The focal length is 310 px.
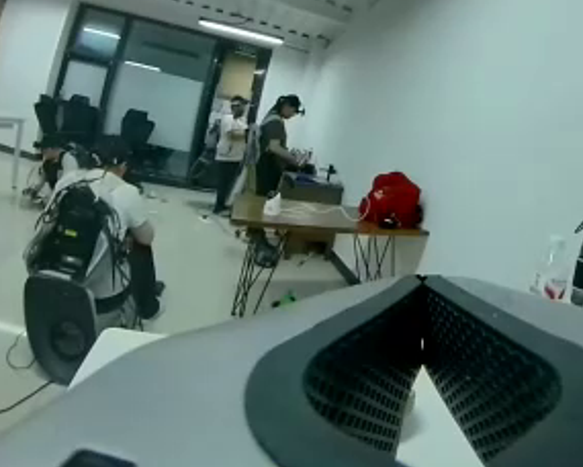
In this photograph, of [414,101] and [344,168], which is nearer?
[414,101]

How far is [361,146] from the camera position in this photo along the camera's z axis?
7.685 ft

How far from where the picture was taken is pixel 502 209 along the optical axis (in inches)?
41.29

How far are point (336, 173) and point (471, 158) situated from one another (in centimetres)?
170.0

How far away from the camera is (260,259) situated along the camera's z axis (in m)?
2.93

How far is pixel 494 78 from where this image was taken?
1022 millimetres

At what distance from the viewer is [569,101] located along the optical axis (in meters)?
0.68

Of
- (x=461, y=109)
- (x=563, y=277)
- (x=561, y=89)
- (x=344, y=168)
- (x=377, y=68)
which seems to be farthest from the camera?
(x=344, y=168)

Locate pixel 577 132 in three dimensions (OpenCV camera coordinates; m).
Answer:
(0.912, -0.279, 0.675)

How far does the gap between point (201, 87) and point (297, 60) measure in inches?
52.05

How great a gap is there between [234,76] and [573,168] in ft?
13.37

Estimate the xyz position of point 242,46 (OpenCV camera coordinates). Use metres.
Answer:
(-0.814, -2.393, 3.822)

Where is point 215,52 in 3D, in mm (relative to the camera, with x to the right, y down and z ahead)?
(-1144, -2251, 3805)

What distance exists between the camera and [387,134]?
195.9 centimetres

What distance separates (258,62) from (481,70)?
344.4cm

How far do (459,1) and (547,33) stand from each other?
74.6 cm

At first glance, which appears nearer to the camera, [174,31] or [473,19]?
[473,19]

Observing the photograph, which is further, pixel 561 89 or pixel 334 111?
pixel 334 111

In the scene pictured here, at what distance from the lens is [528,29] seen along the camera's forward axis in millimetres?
794

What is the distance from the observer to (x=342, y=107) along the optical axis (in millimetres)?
2749

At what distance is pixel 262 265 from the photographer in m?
2.87

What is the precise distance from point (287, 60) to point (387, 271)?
128.40 inches

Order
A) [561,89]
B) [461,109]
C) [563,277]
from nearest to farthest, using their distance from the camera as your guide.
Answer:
[563,277], [561,89], [461,109]
